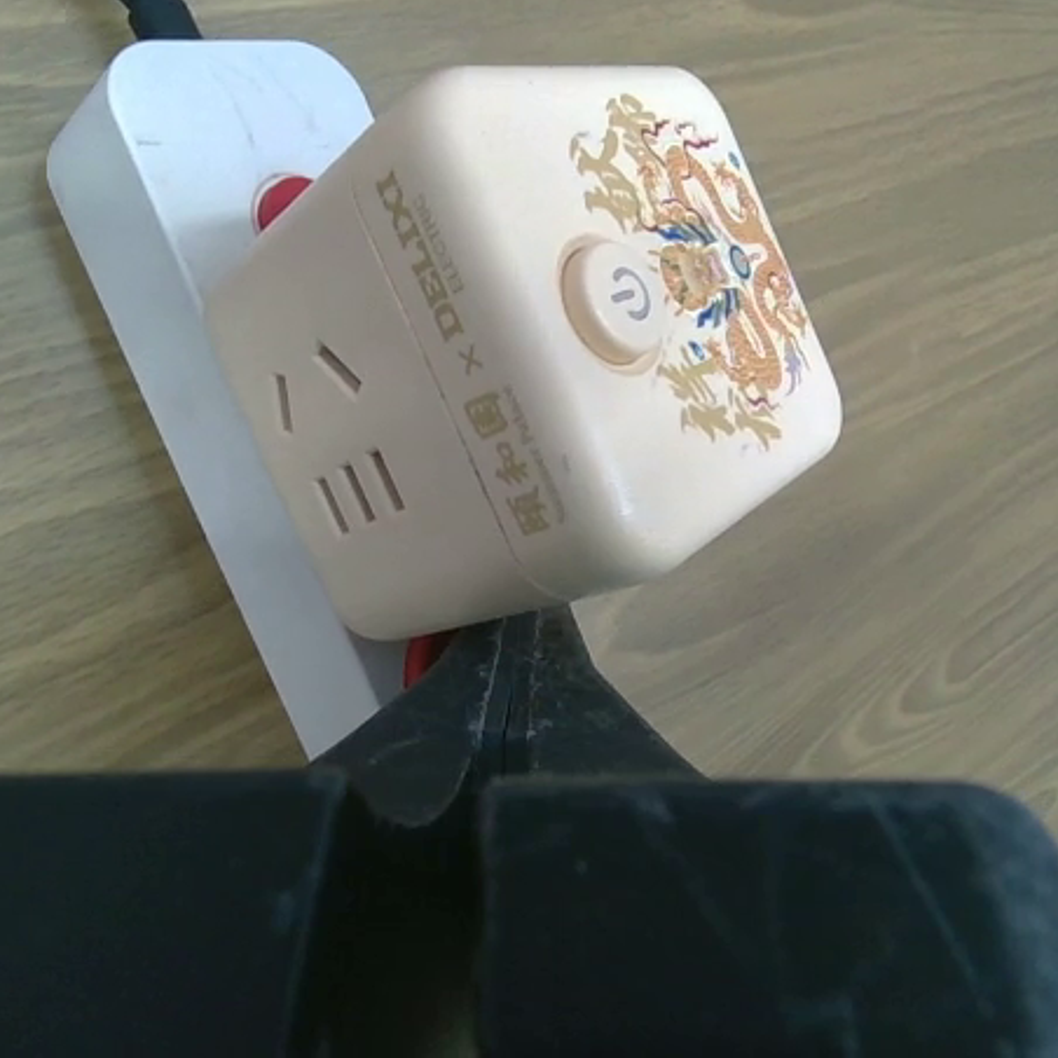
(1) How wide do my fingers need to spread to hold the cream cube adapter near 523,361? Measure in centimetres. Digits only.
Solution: 6.8
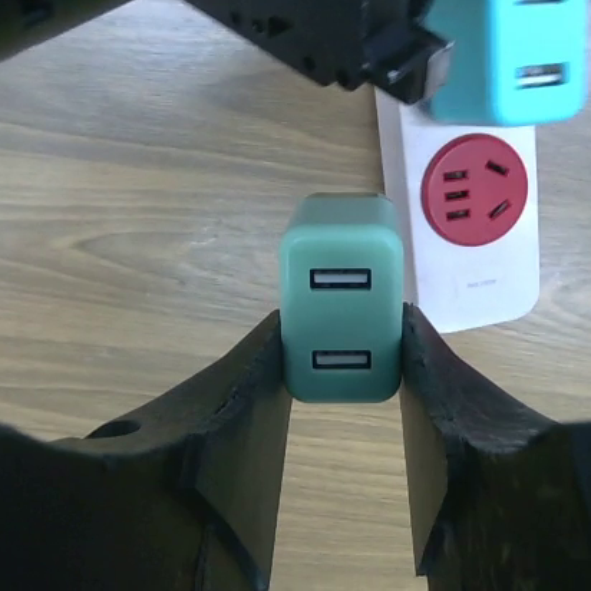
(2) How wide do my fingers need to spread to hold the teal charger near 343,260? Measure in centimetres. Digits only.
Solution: 2.7
